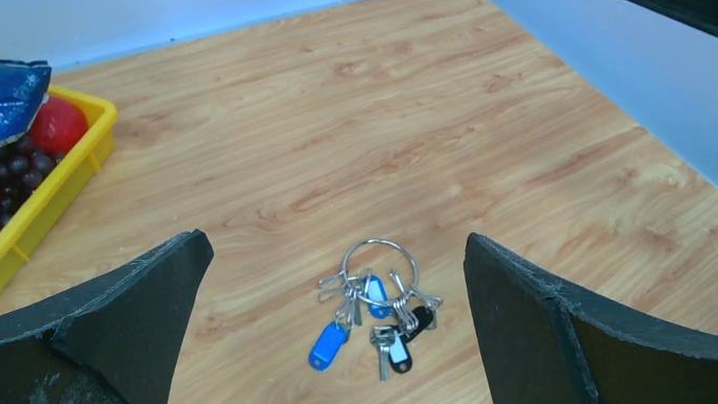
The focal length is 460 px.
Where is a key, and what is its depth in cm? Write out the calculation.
Position in the image: (382, 332)
Edges: (383, 327), (383, 381)
Size in pixels = 381 - 327 = 54 px
True size ≈ 5.1 cm
Distance from the camera = focal length × true size / size in pixels = 460 × 5.1 / 54 = 43.4 cm
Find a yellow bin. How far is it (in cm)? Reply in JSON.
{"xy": [1, 260], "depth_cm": 42.3}
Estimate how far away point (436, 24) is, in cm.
80.2
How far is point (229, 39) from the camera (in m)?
0.715
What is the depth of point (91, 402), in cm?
8.1
